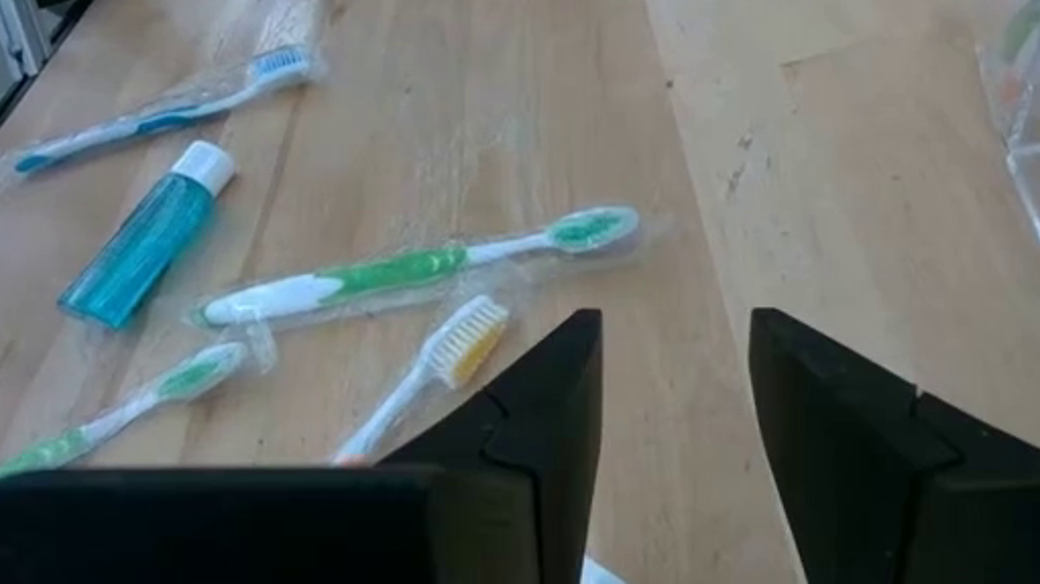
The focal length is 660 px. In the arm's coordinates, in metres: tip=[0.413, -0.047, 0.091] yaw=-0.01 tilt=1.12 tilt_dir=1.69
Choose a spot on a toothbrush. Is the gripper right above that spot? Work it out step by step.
Toothbrush: at (593, 228)
Going straight down, the gripper lands at: (738, 512)
Error right in the image ~ -0.037 m
Error up in the image ~ 0.093 m
Image right, in the arm's axes = (cos(yaw), sin(yaw)) = (cos(-0.01), sin(-0.01)) = (1.000, -0.010)
Image up, in the arm's axes = (-sin(yaw), cos(yaw)) = (0.010, 1.000)
Move = error right * image right + error up * image up = -0.037 * (1.000, -0.010) + 0.093 * (0.010, 1.000) = (-0.036, 0.093) m
Target = tip + move = (0.413, -0.047) + (-0.036, 0.093) = (0.377, 0.046) m
Length of the move = sqrt((-0.036)**2 + 0.093**2) = 0.100 m
Lined up (within 0.02 m)? 0.100 >= 0.02, so no
